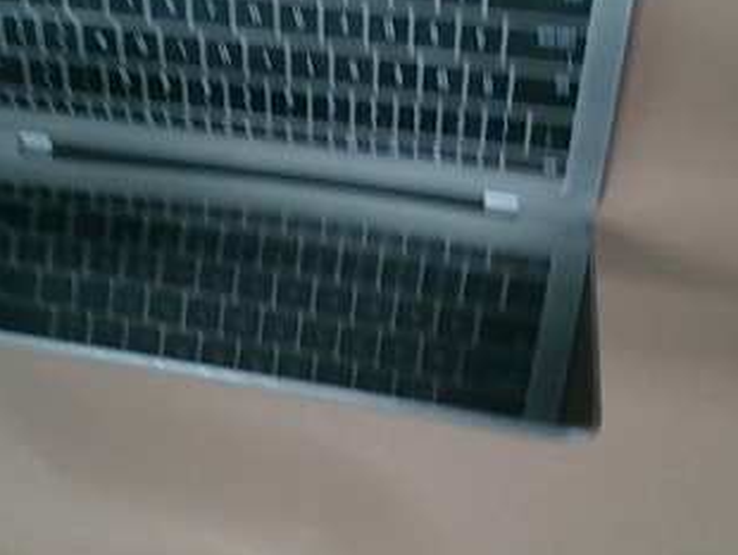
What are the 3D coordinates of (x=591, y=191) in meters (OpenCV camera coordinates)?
(0.097, -0.037, 0.397)

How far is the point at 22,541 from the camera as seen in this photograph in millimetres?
599

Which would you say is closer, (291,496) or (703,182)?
(703,182)

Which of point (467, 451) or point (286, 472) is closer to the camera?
point (467, 451)

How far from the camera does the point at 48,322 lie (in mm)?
287

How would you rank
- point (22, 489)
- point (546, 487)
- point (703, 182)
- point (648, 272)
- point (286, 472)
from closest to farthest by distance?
1. point (703, 182)
2. point (648, 272)
3. point (546, 487)
4. point (286, 472)
5. point (22, 489)

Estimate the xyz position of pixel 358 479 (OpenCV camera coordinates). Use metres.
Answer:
(-0.005, 0.113, 0.511)

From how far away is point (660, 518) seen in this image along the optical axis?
478mm

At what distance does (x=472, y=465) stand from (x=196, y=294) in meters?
0.229

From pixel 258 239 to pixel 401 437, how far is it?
0.165 m

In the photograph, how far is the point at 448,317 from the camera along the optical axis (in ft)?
0.985

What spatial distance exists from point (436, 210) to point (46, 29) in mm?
190

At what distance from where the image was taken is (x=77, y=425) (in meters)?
0.538

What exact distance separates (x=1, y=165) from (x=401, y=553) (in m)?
0.300

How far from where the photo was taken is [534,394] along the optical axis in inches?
9.49

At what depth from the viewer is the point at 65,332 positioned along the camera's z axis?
0.280 metres

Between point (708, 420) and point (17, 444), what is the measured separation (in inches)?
15.50

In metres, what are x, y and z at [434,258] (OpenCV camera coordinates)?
(0.026, -0.007, 0.359)

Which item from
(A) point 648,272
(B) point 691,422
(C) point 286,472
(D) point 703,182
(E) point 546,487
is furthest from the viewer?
(C) point 286,472

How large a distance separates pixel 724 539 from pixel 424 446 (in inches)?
6.61

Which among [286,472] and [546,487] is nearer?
[546,487]

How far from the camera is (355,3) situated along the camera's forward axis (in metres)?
0.379

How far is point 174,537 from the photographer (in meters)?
0.566
